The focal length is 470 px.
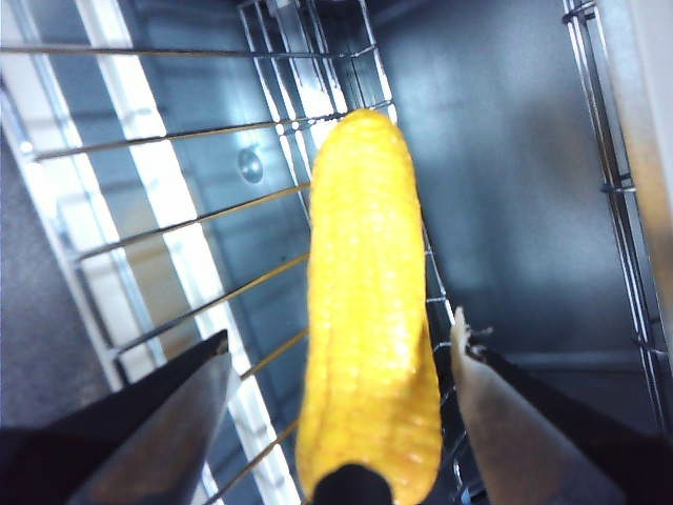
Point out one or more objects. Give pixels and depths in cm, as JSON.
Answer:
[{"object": "corn", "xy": [369, 316], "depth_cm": 13.8}]

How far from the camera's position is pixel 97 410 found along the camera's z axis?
8.6cm

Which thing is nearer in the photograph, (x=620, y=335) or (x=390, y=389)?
(x=390, y=389)

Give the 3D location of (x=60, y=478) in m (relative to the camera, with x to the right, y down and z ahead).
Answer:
(-0.037, 0.030, 0.062)

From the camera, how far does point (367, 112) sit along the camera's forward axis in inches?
6.52

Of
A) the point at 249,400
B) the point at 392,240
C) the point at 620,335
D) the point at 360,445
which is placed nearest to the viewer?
the point at 360,445

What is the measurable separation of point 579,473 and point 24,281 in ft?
0.545

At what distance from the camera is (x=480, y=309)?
282 mm

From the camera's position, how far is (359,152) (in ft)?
0.509

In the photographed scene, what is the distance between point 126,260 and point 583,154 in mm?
213

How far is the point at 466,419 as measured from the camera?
4.79 inches

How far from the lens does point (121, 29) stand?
19.3 cm

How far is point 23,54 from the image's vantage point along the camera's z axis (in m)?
0.164

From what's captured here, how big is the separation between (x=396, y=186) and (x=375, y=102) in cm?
13.4

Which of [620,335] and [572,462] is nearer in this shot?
[572,462]

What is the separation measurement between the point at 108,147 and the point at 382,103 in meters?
0.146

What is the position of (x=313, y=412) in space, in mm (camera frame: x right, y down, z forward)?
(-9, 46, 136)

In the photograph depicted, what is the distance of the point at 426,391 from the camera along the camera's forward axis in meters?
0.133
